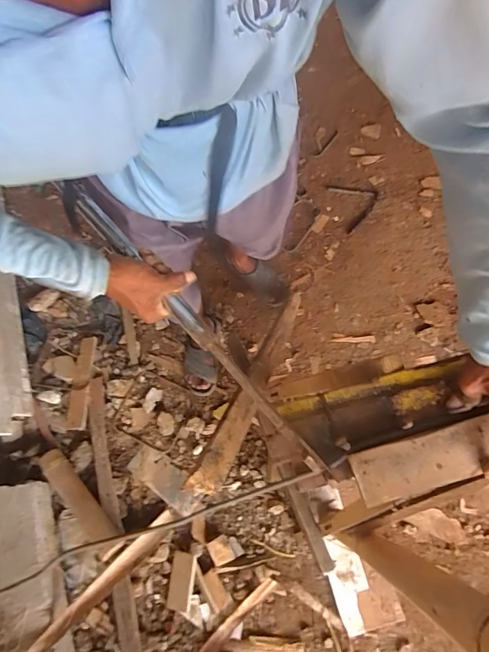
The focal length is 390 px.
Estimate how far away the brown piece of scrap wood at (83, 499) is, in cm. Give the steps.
Endpoints: (44, 453), (113, 551)
Actual size ≈ 34.9 cm
Size in pixels = √((113 - 44)² + (551 - 453)²) = 120 px
Depth = focal length × actual size / size in pixels = 390 × 34.9 / 120 = 113.4 cm
